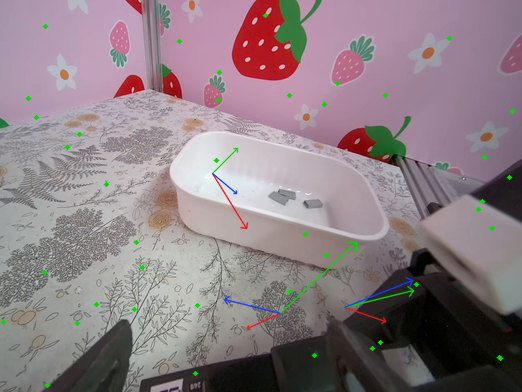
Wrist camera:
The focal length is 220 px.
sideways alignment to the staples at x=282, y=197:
Right by 8.2cm.
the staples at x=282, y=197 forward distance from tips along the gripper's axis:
24.5cm.
